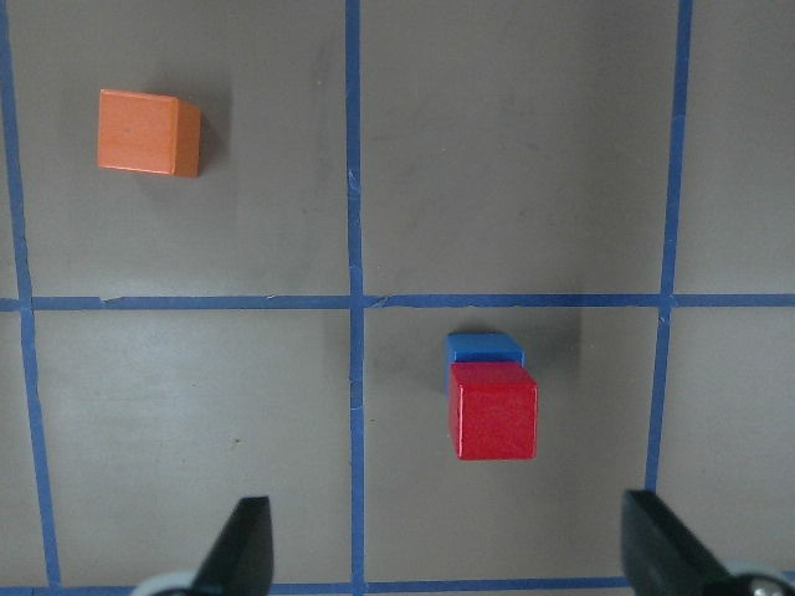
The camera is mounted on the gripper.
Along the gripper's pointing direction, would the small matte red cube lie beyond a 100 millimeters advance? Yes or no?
Yes
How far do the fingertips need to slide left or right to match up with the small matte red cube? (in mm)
right: 44
